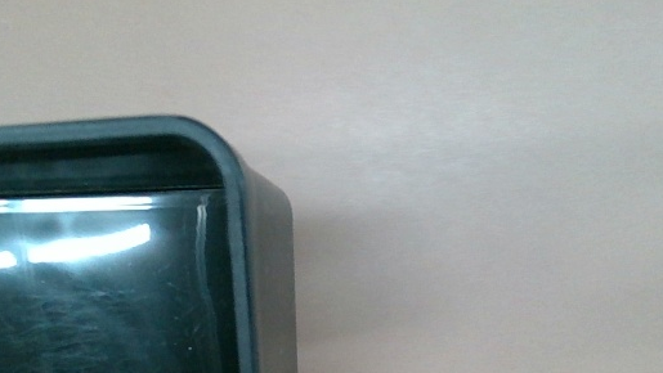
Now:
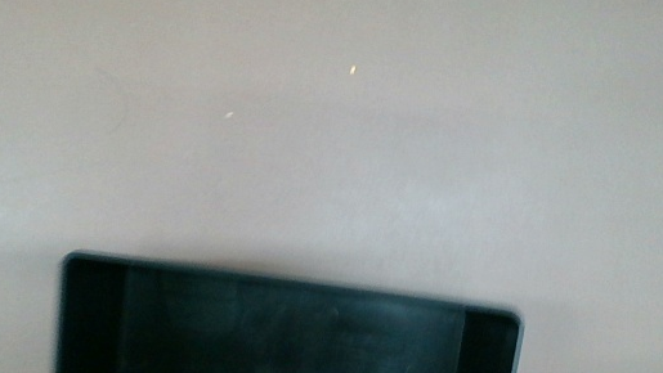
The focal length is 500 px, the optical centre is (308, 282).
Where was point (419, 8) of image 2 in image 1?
out of view
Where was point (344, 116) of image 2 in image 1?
out of view
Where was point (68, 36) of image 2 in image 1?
out of view
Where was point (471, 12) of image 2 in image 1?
out of view
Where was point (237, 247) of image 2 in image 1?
hidden
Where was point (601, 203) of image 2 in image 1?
out of view
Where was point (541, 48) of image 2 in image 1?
out of view
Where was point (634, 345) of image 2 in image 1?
out of view
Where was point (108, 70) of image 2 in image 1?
out of view
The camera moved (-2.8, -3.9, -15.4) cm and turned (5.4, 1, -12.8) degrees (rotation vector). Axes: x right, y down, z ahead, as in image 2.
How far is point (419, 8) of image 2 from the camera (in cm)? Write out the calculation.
Match in image 1: out of view, so can't triangulate
Depth ≈ 41.6 cm
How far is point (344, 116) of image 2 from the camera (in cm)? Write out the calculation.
Match in image 1: out of view, so can't triangulate
Depth ≈ 42.4 cm
